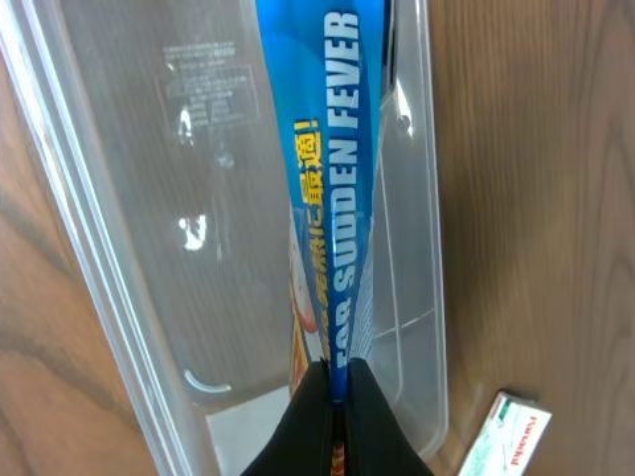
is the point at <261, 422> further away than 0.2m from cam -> yes
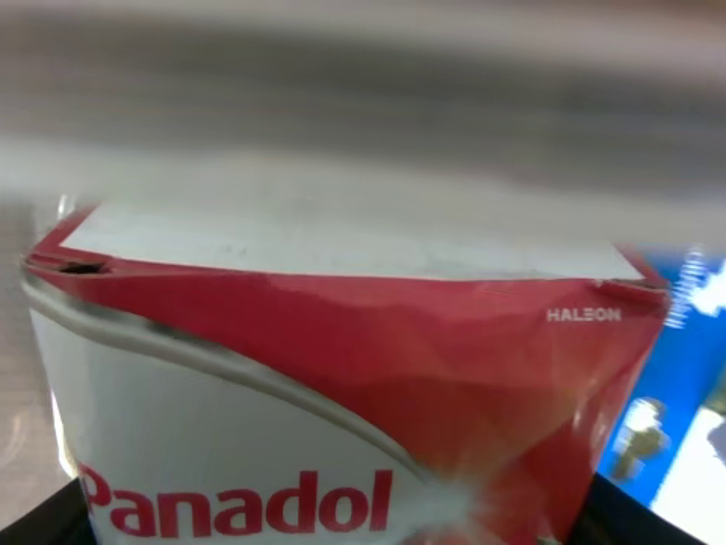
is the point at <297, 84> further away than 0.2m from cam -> no
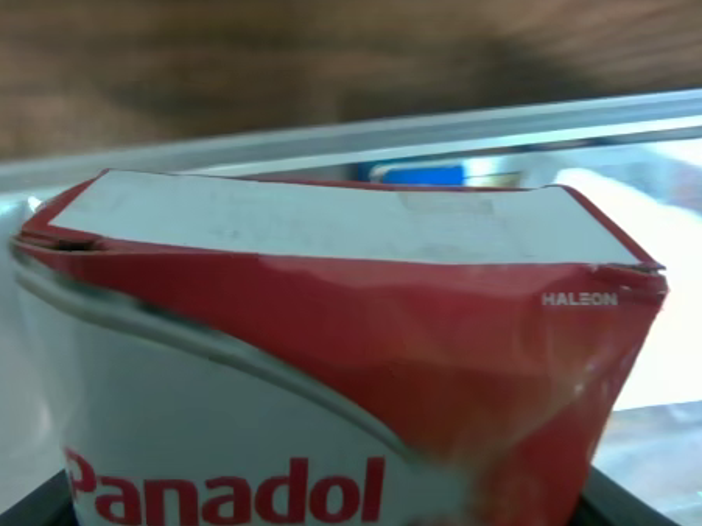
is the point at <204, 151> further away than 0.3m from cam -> no
